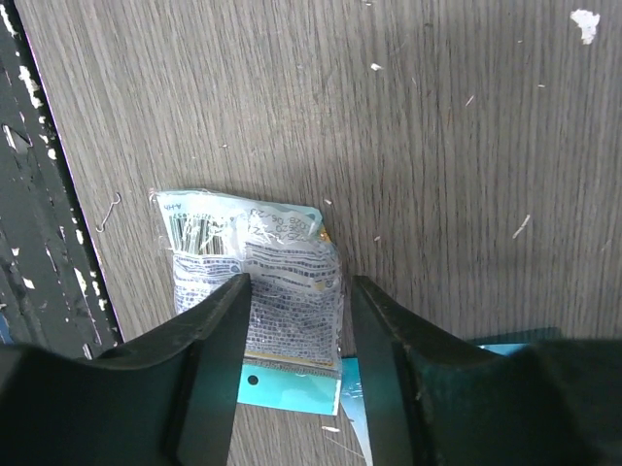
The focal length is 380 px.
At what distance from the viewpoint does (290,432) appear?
18.6 cm

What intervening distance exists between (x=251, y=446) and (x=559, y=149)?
18.9cm

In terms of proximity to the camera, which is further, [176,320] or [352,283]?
[352,283]

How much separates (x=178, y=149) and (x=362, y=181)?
0.072 meters

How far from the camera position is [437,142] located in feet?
0.433

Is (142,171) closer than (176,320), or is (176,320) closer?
(176,320)

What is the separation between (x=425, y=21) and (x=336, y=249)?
0.084 meters

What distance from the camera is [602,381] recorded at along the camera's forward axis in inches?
1.29

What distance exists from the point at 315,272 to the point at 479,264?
62 mm

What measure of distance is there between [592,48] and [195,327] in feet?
0.465

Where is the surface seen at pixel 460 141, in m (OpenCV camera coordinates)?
(0.053, -0.033, 0.131)

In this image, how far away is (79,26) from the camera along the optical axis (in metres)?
0.138

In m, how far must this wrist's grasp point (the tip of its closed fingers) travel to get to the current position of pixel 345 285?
0.019

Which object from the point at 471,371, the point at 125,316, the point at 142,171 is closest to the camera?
the point at 471,371

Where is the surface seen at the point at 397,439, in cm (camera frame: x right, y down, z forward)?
(1.9, 4.2, 7.9)

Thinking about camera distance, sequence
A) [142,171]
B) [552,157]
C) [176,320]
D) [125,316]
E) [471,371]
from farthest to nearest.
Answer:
[125,316] > [142,171] > [552,157] > [176,320] > [471,371]

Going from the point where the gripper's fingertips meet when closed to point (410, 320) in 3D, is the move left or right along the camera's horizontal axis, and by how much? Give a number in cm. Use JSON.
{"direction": "right", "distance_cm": 2.9}

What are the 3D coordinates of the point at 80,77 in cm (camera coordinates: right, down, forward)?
(-8.6, -6.1, 14.4)

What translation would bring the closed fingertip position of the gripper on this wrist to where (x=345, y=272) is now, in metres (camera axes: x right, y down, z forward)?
(0.018, -0.004, 0.004)

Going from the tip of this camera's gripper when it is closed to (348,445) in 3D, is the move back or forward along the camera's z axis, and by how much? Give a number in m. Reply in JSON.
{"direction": "forward", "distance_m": 0.033}

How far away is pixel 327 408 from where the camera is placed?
163mm

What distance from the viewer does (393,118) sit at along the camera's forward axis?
13.2 cm

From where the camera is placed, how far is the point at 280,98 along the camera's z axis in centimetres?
13.5

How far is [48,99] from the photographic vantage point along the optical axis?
0.490 feet

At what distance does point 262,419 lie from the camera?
18.6 cm

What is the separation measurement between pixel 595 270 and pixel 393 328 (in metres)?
0.097

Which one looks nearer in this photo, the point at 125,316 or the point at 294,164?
the point at 294,164
